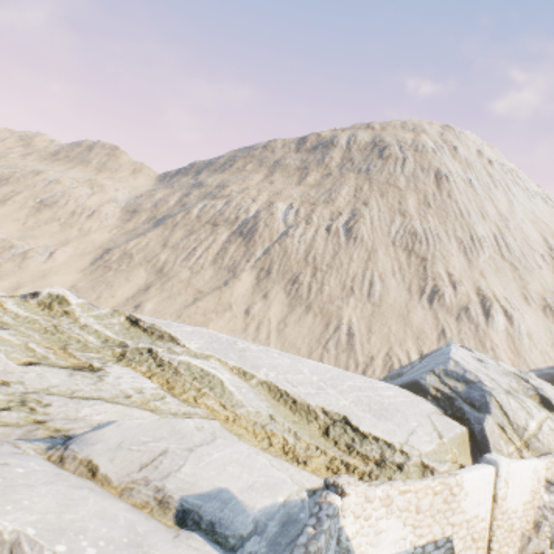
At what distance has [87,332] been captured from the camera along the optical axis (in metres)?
16.2

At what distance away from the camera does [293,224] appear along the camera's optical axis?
219 feet

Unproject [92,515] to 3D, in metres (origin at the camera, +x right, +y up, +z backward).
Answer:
(-2.56, -3.41, -7.69)

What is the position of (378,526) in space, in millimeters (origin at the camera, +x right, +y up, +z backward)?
(2363, -5641, -11241)

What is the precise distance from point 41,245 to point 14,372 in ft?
200

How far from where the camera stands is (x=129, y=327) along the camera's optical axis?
17.1m

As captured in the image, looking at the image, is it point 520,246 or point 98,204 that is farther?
point 98,204

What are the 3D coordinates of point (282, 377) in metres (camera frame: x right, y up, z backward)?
(0.29, -3.40, -17.16)

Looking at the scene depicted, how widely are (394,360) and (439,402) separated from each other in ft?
79.9

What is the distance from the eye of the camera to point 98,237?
73428 mm

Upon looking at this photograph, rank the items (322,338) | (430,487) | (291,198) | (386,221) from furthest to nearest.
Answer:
(291,198) > (386,221) > (322,338) > (430,487)

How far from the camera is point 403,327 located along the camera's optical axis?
164 feet

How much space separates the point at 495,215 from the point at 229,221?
39.2m

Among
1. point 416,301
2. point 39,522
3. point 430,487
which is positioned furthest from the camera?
point 416,301

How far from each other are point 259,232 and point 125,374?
51.8 metres

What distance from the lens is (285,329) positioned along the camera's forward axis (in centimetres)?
5038

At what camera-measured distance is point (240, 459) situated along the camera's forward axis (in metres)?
10.3

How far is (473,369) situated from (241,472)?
16.6m

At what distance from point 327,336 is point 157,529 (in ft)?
135

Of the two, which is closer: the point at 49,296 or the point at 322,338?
the point at 49,296

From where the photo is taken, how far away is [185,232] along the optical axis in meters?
69.8

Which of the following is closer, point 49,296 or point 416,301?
point 49,296

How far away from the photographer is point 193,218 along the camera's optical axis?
73.0 metres
